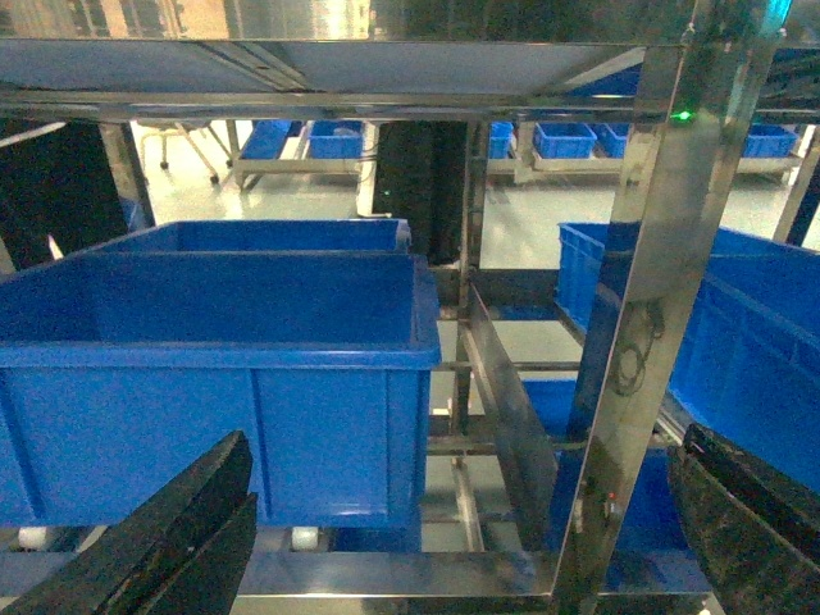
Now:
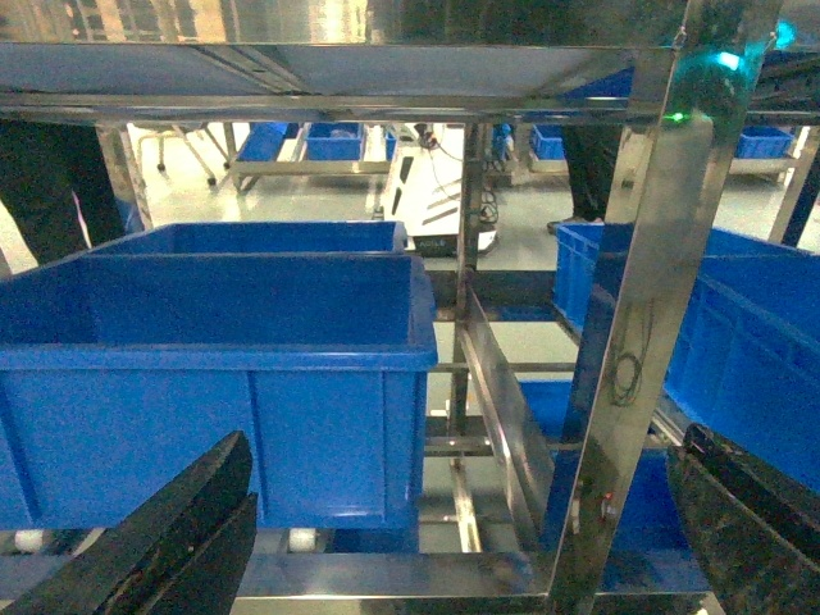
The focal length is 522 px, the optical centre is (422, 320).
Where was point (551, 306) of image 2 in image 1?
[554, 305]
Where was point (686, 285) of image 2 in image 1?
[692, 283]
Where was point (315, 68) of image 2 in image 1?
[319, 65]
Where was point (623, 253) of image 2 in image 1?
[629, 251]
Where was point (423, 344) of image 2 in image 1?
[426, 342]
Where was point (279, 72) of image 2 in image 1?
[283, 69]
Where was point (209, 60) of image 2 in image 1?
[213, 57]
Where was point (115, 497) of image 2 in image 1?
[118, 495]
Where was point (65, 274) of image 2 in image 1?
[69, 272]
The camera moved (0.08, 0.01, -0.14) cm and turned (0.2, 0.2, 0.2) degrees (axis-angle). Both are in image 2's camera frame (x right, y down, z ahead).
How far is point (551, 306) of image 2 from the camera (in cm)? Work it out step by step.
Same point in image 1: (554, 305)
Lens distortion: small
Without the rotation = (554, 305) rotated by (-0.2, -0.2, -0.2) degrees = (552, 306)
Disparity in x = 552 - 551 = 1 px, too small to triangulate
Depth by eye ≈ 108.1 cm
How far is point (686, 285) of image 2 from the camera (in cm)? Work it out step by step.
Same point in image 1: (692, 283)
Lens distortion: small
Without the rotation = (692, 283) rotated by (-0.2, -0.2, -0.2) degrees = (690, 284)
Disparity in x = 690 - 686 = 4 px, too small to triangulate
Depth by eye ≈ 26.4 cm
